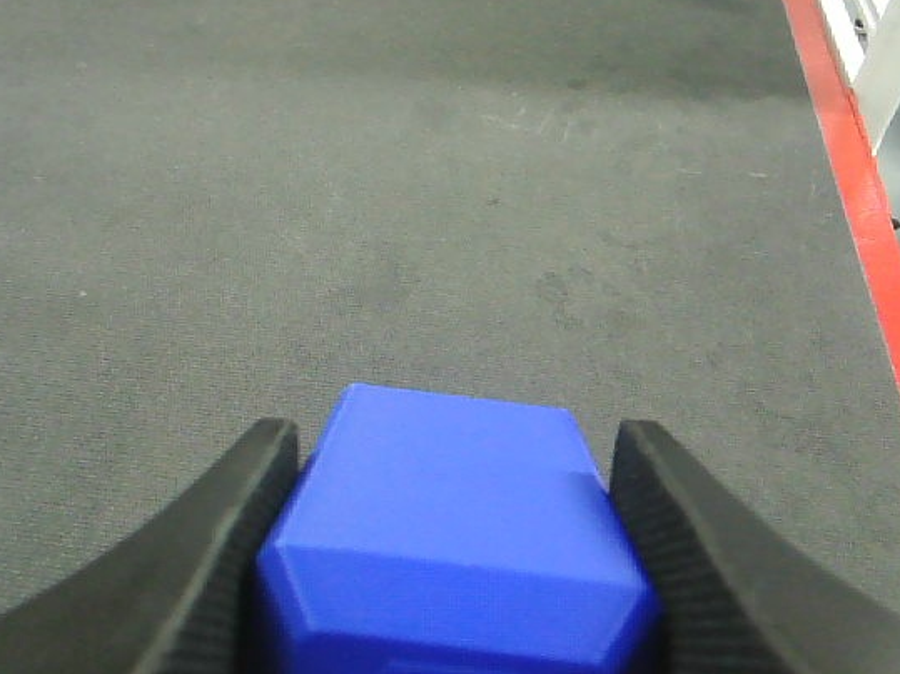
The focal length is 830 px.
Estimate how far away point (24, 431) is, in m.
0.415
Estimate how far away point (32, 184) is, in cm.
53.7
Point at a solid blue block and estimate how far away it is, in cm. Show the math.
Location: (448, 559)
Edges: (266, 543), (628, 543)
Size in the image = 628 - 266 = 362 px
True size ≈ 4.2 cm
Distance from the camera = focal length × true size / size in the image = 830 × 4.2 / 362 = 9.6 cm
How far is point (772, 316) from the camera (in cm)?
48.0
